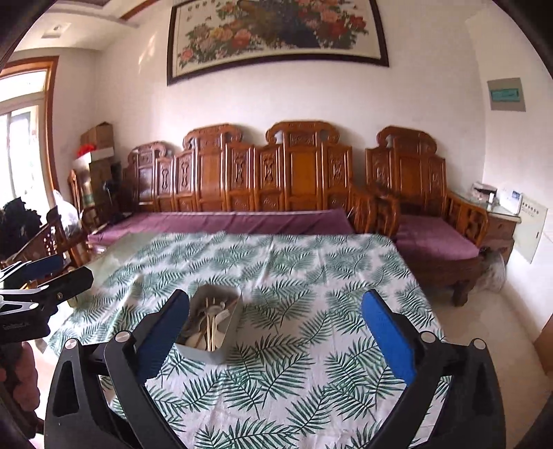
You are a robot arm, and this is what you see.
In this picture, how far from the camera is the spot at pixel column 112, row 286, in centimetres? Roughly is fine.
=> about 59 cm
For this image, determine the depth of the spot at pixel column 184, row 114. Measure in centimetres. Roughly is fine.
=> about 146 cm
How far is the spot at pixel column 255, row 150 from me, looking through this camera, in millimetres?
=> about 1464 mm
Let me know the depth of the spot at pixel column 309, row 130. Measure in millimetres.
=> about 1350 mm
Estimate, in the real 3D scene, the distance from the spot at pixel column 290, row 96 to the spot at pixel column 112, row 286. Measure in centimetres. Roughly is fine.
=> about 155 cm
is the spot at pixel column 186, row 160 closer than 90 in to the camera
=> yes
